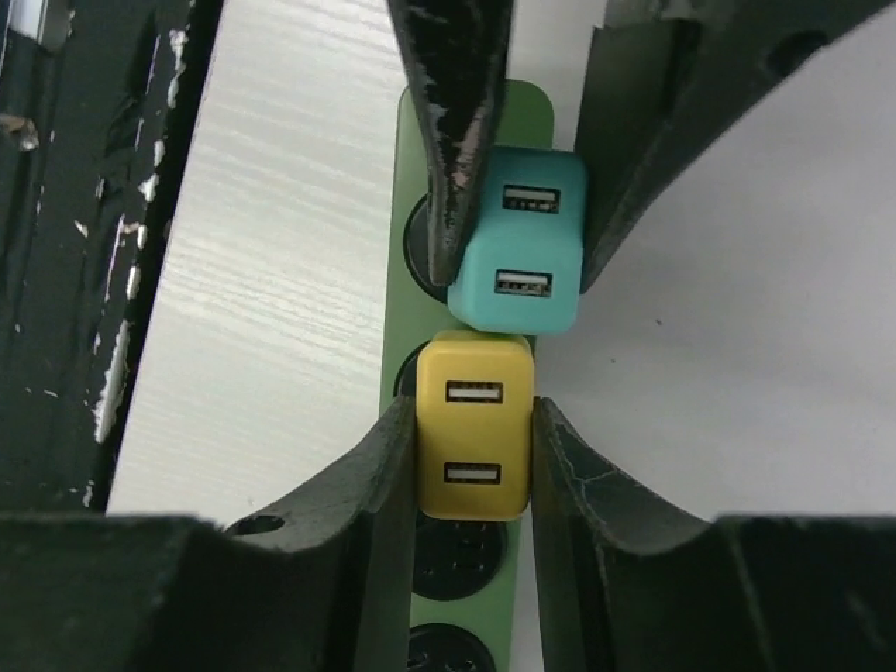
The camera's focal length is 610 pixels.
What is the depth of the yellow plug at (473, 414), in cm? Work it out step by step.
Real size ≈ 4.2 cm
Edges: (468, 521), (477, 332)
Apparent size = √((477 − 468)² + (521 − 332)²) = 189 px
Depth = focal length × real size / apparent size = 610 × 4.2 / 189 = 13.6 cm
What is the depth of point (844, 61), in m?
0.20
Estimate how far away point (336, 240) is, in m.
0.21
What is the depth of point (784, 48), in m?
0.08
